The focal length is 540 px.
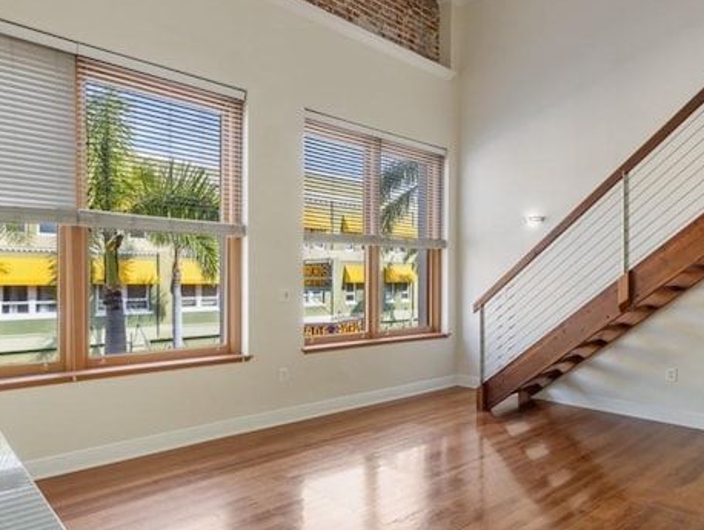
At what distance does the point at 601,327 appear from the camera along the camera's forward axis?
4312 millimetres

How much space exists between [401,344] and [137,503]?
10.9ft

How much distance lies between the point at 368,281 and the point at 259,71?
232cm

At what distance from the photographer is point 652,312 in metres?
4.74

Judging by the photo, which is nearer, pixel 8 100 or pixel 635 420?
pixel 8 100

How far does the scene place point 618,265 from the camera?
4.99 m

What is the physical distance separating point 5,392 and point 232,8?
10.8ft

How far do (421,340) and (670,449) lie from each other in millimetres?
2607

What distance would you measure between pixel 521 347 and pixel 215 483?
3.63 m

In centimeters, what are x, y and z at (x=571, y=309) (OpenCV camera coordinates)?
(216, 45, 534)

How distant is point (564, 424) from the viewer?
15.4 ft

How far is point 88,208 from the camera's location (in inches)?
146

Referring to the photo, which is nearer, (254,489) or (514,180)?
(254,489)

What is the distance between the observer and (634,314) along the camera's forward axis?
4.49 m

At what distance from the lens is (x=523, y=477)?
345 cm

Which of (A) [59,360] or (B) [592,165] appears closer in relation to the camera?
(A) [59,360]

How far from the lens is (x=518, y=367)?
488 centimetres

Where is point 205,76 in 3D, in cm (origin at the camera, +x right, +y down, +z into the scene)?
(-114, -146, 424)

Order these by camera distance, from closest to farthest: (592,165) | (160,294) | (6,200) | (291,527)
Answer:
(291,527) → (6,200) → (160,294) → (592,165)

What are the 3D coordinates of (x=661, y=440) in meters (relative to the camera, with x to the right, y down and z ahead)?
(2.45, 1.39, 4.24)

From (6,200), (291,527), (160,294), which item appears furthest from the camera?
(160,294)

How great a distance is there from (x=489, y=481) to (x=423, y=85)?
4.26 metres

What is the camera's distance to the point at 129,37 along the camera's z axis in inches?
151
